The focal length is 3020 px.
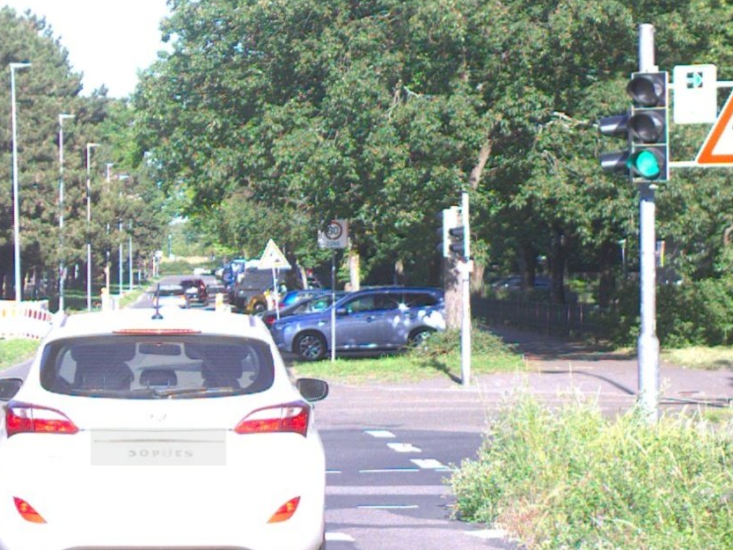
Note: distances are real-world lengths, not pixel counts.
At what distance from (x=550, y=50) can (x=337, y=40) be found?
4559mm

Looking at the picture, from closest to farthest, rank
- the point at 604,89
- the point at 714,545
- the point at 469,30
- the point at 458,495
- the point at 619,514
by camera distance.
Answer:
the point at 714,545 < the point at 619,514 < the point at 458,495 < the point at 469,30 < the point at 604,89

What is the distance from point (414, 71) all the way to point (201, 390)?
42845mm

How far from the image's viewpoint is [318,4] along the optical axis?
55691 millimetres

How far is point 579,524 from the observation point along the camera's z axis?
17.0m

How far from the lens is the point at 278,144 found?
58041 mm

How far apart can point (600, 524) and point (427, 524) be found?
151 inches

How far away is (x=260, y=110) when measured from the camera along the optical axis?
60.0m

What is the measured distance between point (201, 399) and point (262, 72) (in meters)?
42.6

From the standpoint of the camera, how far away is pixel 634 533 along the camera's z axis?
14529 mm

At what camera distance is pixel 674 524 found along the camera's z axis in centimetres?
1454

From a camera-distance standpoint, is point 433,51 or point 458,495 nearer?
point 458,495

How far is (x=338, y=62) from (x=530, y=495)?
37.2m

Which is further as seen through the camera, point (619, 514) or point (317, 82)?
point (317, 82)

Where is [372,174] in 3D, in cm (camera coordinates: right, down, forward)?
(11, -194, 5870)

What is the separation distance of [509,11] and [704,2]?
775 cm

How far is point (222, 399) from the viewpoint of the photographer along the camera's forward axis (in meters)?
15.0

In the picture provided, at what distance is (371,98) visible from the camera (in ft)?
182

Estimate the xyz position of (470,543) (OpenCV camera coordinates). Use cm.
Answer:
(66, 168, 1906)

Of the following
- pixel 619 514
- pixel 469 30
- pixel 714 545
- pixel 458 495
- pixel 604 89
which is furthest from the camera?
pixel 604 89

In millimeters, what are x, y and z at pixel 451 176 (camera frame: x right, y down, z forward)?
(1606, -1847, 57215)

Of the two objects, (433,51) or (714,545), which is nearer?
(714,545)

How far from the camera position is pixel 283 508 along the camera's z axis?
14921mm
